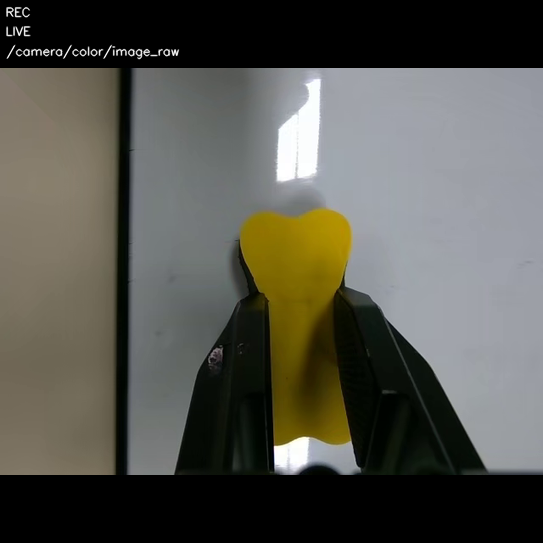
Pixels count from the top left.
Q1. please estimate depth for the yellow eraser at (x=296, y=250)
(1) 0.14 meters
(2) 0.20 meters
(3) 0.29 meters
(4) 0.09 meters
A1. (4)

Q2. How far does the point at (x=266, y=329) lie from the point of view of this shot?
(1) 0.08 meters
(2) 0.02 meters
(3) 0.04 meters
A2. (1)

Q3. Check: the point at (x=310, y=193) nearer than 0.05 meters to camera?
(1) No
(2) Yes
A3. (1)

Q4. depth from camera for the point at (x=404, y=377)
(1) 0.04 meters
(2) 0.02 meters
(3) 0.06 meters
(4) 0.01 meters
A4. (3)

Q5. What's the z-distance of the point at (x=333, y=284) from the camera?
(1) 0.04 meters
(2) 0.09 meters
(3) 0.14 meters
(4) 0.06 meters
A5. (2)

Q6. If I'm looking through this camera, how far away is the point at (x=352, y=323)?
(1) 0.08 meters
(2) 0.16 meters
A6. (1)

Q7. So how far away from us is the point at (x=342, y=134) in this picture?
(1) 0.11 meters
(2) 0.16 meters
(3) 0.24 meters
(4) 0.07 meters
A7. (1)

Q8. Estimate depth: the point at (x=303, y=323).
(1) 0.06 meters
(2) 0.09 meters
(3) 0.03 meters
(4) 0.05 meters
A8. (2)

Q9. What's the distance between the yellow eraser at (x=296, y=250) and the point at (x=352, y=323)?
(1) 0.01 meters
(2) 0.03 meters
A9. (2)

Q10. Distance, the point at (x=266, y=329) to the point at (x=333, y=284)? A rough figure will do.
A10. 0.03 meters.

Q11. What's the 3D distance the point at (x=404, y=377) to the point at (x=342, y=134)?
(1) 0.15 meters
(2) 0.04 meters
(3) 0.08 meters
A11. (3)

